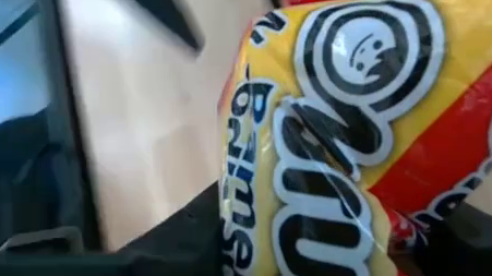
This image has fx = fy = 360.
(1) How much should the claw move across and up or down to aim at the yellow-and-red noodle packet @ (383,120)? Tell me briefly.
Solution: Translate 9 millimeters right and 34 millimeters up.
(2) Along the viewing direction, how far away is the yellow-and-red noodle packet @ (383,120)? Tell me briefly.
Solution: Approximately 62 millimeters.
